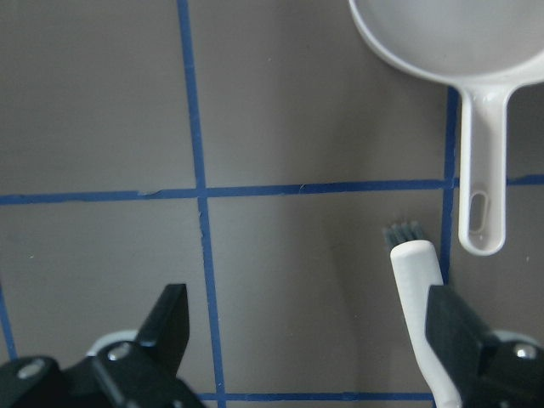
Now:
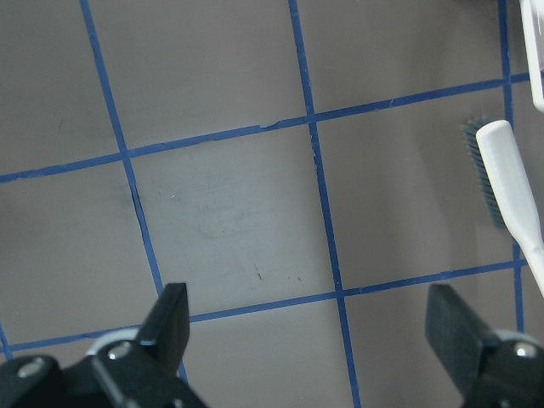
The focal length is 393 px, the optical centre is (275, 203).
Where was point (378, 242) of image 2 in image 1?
[269, 348]
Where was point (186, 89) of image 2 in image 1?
[53, 136]
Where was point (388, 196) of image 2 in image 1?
[287, 297]
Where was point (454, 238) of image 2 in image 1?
[361, 358]
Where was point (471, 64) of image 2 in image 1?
[408, 154]
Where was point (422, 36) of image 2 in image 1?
[351, 112]
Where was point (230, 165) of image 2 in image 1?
[101, 232]
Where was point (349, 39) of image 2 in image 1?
[259, 103]
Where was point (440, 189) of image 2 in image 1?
[351, 299]
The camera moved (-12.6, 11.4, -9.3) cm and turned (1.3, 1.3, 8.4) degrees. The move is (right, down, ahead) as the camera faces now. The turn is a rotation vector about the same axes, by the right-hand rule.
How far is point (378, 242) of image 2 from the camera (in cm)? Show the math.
Match in image 1: (269, 348)
Lens distortion: small
With the camera's turn undone = (269, 348) rotated by (-1.3, -1.3, -8.4) degrees = (282, 358)
Parallax in y = 358 - 242 = 116 px
Pixels from centre = 358 - 203 = 155 px
Depth = (focal length * move down - pixels from centre * move ahead) / parallax = (393 * 11.4 - 155 * (-9.3)) / 116 = (4480.2 - (-1441.5)) / 116 = 5921.7 / 116 = 51.0 cm
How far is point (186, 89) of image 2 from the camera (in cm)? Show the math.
Match in image 1: (53, 136)
Lens distortion: small
With the camera's turn undone = (53, 136) rotated by (-1.3, -1.3, -8.4) degrees = (35, 178)
Parallax in x = 35 - 186 = -151 px
Pixels from centre = 35 - 275 = -240 px
Depth = (focal length * move right - pixels from centre * move ahead) / parallax = (393 * (-12.6) - (-240) * (-9.3)) / (-151) = (-4951.8 - 2232) / (-151) = -7183.8 / (-151) = 47.6 cm
